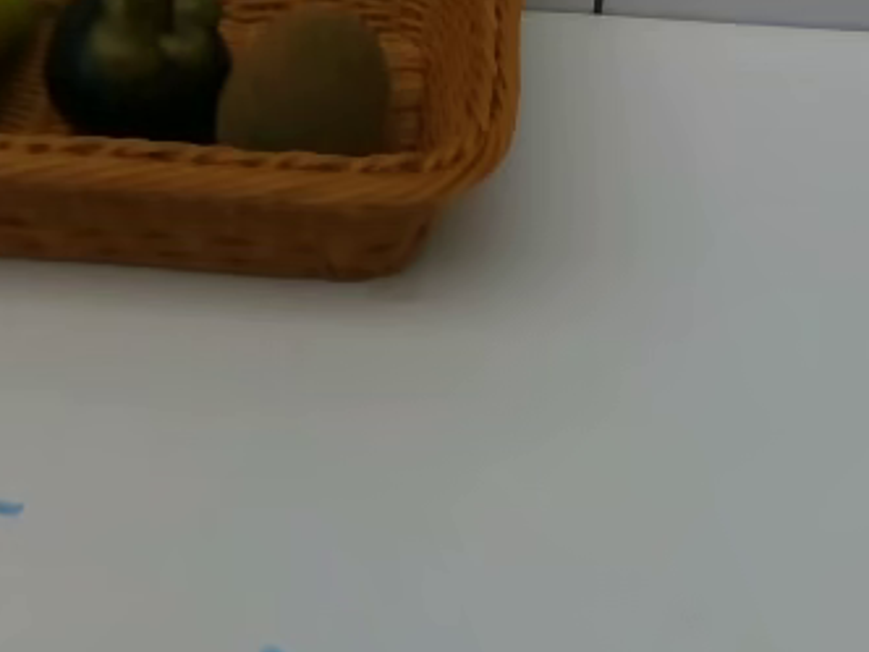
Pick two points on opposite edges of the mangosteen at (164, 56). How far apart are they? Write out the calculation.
Physical size: about 6.2 cm
Opposite edges: (52, 48), (229, 61)
Size in pixels = sqrt((229 - 52)^2 + (61 - 48)^2) = 177 px
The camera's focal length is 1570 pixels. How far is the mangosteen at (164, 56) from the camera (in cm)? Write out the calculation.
Distance = focal length * physical size / size in pixels = 1570 * 6.2 / 177 = 55.0 cm
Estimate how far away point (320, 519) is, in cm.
51.2
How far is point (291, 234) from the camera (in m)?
0.56
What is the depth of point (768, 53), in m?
0.71
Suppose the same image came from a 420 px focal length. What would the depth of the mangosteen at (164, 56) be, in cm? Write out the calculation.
Distance = focal length * physical size / size in pixels = 420 * 6.2 / 177 = 14.7 cm
